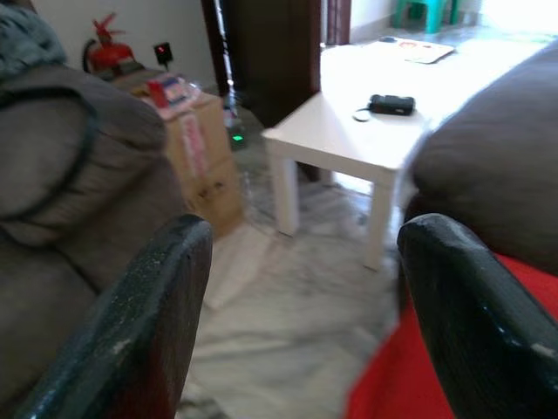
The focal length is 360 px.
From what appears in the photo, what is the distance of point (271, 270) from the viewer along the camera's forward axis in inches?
39.30

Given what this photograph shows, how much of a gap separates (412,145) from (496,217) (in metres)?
0.481

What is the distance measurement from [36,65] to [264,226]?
71.1 cm

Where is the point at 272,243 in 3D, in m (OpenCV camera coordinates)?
(-0.030, 0.107, 1.076)

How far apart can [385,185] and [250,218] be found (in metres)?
0.513

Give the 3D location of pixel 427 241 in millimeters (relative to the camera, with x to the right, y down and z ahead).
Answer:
(36, 8, 86)

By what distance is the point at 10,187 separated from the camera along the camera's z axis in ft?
1.584

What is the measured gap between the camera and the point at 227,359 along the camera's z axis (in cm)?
82.8

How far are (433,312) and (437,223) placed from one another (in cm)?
2.3

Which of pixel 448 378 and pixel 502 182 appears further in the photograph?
pixel 502 182

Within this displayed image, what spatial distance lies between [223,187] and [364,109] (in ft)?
1.489

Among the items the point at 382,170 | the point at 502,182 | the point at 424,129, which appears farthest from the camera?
the point at 424,129

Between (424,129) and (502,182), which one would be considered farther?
(424,129)

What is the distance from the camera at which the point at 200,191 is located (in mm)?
979

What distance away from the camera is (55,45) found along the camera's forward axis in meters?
0.783

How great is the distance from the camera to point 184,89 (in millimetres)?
875

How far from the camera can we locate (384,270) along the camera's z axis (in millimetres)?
971

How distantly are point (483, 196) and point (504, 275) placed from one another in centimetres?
35.8

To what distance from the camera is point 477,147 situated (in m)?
0.393

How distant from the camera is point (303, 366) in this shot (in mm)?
807

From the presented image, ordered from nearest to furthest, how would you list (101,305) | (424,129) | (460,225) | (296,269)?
1. (101,305)
2. (460,225)
3. (424,129)
4. (296,269)

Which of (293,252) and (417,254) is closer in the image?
(417,254)

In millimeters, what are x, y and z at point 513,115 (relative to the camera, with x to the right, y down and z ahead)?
(277, -112, 415)
